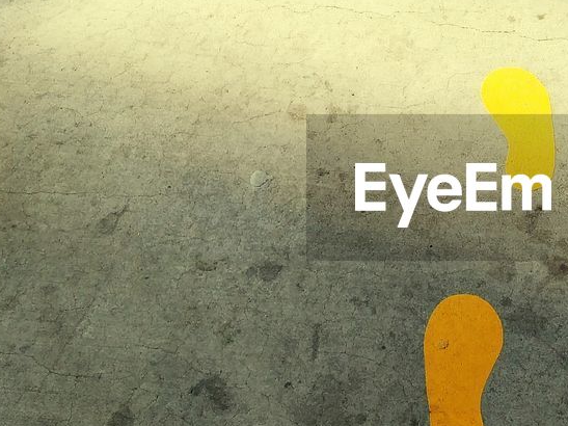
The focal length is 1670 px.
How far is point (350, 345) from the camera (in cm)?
214.6
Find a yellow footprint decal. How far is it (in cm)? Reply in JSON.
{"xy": [460, 381], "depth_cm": 211.6}
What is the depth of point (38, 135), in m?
2.342
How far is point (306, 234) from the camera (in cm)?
225.0
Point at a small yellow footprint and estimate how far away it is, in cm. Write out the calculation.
Position in the image: (521, 120)
Edges: (504, 68), (547, 177)
Apparent size = sqrt((547 - 504)^2 + (177 - 68)^2) = 117 px
Physical size ≈ 16.8 cm
Distance = focal length * physical size / apparent size = 1670 * 16.8 / 117 = 239.8 cm
